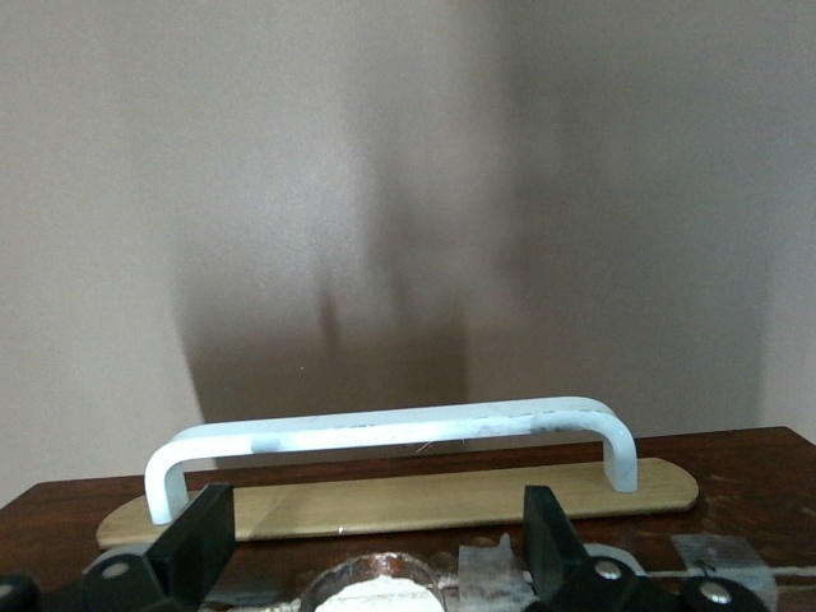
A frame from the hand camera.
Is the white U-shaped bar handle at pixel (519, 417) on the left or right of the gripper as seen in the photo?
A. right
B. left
A
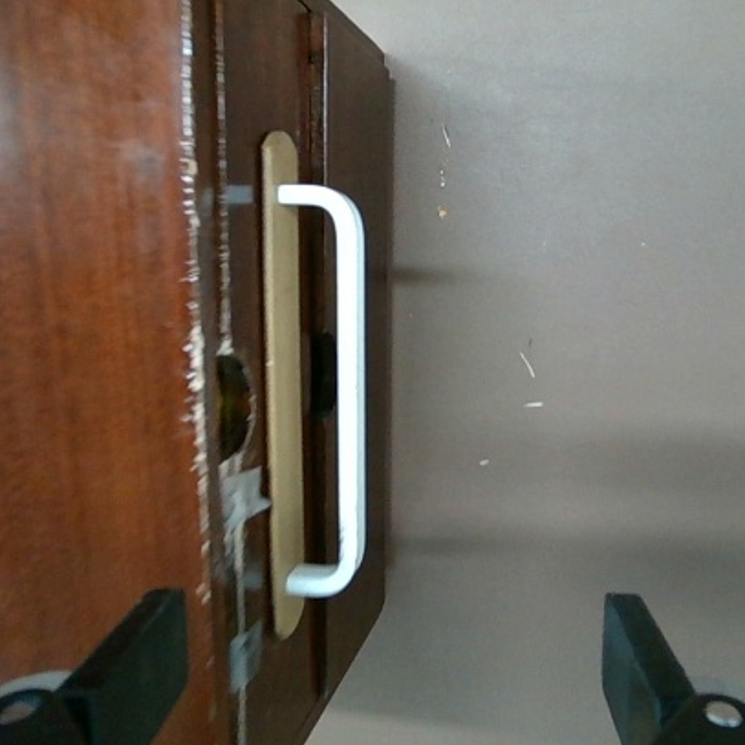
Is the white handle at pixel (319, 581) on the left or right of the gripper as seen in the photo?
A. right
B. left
B
